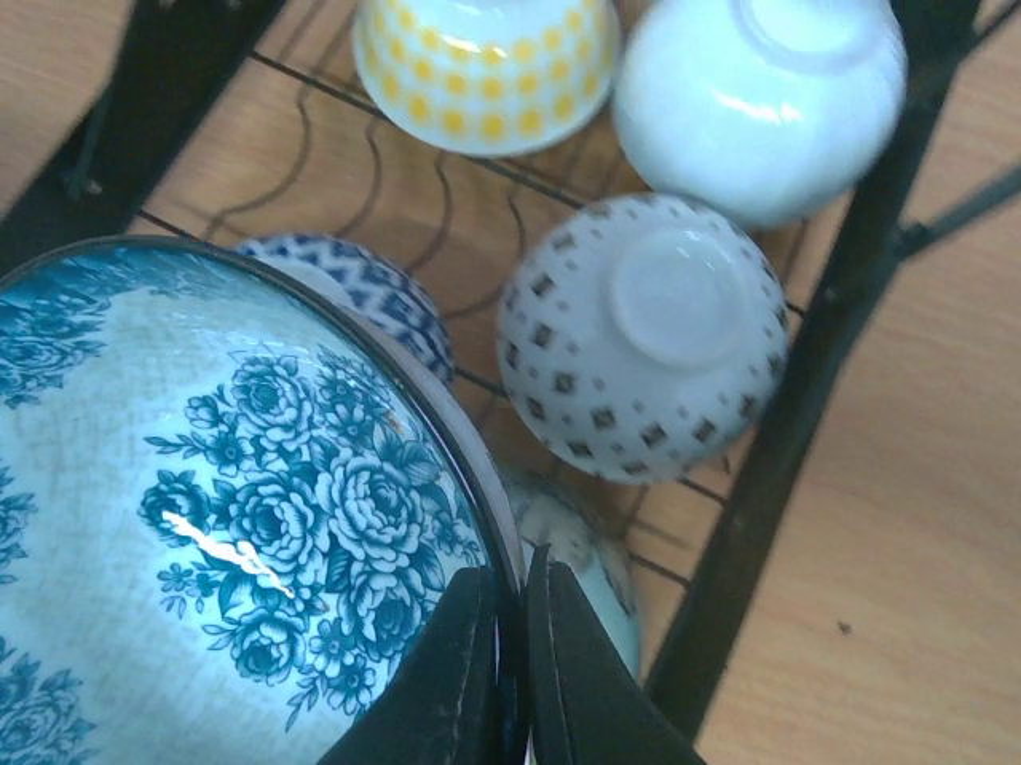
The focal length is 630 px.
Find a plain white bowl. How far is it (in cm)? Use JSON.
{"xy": [760, 98], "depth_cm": 21.8}
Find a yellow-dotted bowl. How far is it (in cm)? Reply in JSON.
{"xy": [487, 64], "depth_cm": 24.3}
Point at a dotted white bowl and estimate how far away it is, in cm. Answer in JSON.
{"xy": [640, 335], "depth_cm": 20.1}
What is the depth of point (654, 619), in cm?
25.6
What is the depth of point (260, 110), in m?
0.289
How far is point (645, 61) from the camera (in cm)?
24.7
